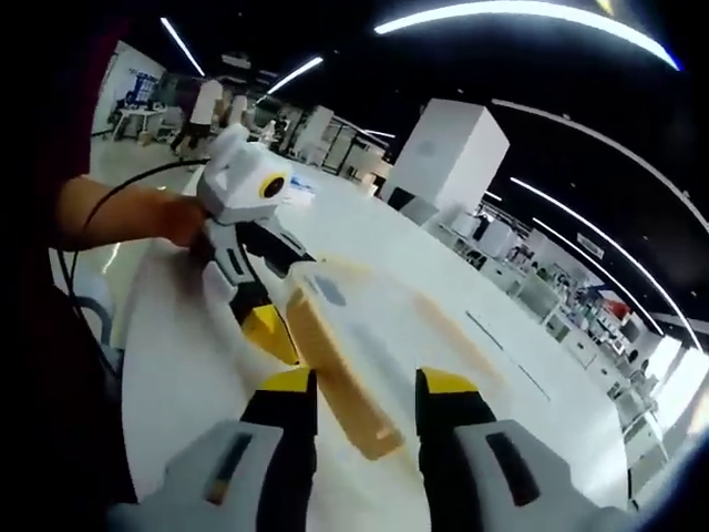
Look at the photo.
- lens-to-point column 329, row 165 distance: 593 cm
- point column 460, row 205 depth (from camera): 324 cm
- point column 556, row 318 distance from viewpoint: 189 cm
- depth reading for point column 444, row 285: 61 cm
- point column 527, row 405 distance to camera: 28 cm
- farther object (point column 298, row 74 | point column 215, row 334): point column 298, row 74
- Euclidean distance point column 556, row 318 to point column 298, row 74: 675 cm
